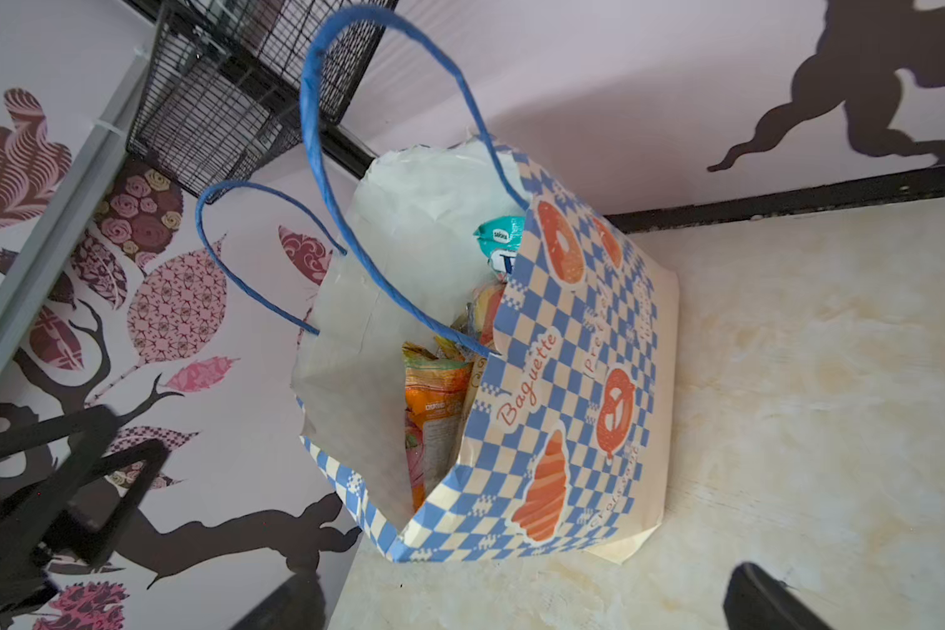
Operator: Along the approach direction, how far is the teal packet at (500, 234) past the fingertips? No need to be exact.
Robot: about 0.30 meters
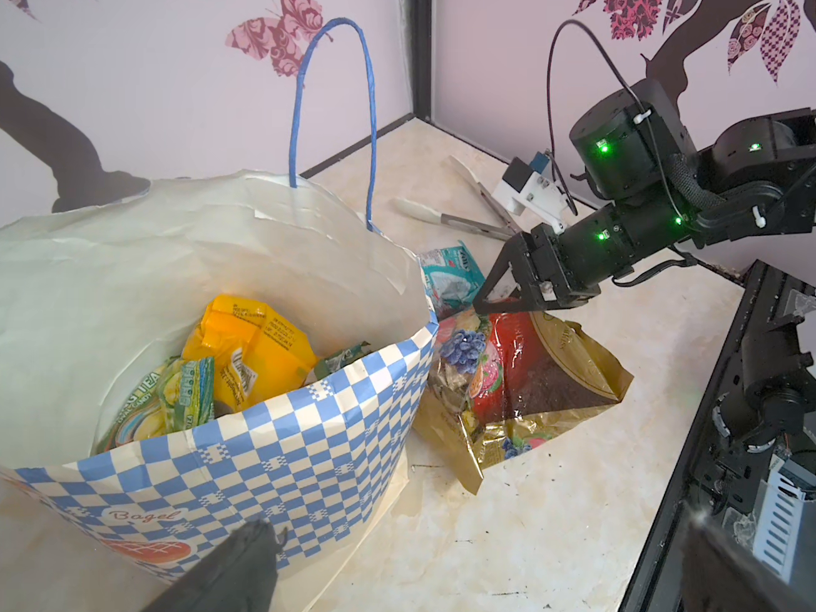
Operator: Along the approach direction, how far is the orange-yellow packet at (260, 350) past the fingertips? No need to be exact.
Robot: about 0.29 meters
